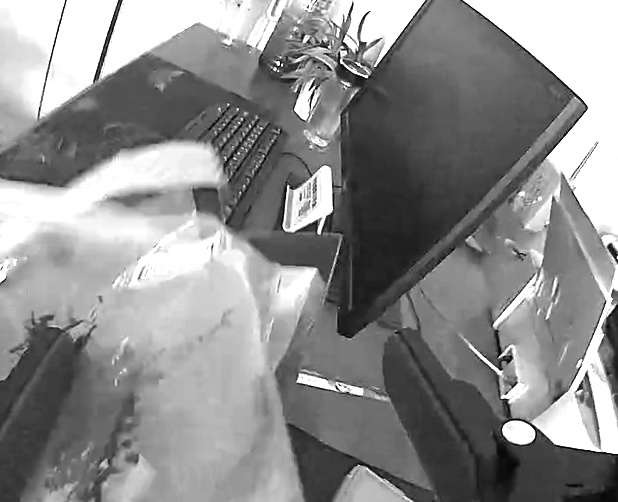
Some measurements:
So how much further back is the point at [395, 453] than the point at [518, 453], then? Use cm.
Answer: 42.5
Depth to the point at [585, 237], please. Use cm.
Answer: 51.3
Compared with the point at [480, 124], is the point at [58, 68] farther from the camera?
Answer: yes
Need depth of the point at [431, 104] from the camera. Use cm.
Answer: 51.3
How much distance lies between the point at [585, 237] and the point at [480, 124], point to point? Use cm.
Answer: 23.9
